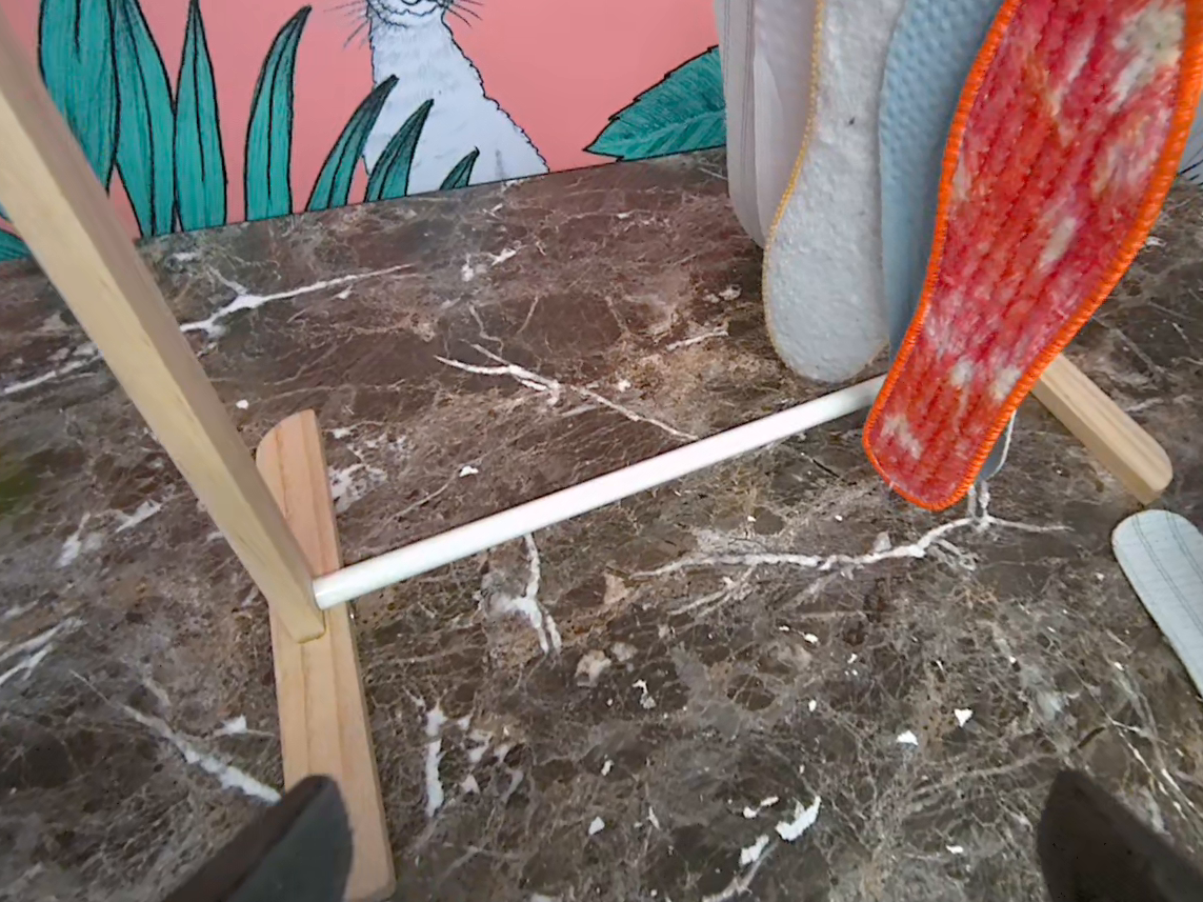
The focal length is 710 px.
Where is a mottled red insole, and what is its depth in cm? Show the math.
Location: (1086, 78)
Edges: (944, 165), (1140, 245)
Size in pixels = √((1140 − 944)² + (245 − 165)²) = 212 px
Real size ≈ 7.2 cm
Depth = focal length × real size ÷ size in pixels = 710 × 7.2 ÷ 212 = 24.1 cm
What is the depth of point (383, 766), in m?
0.281
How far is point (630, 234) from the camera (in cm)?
51.7
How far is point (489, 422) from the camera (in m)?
0.398
